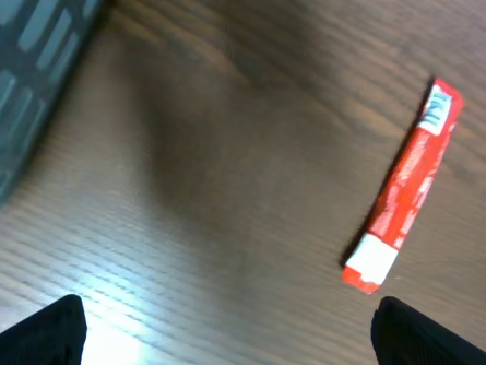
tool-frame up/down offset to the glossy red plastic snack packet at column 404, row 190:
down 3.3 cm
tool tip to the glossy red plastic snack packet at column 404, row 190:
19.0 cm
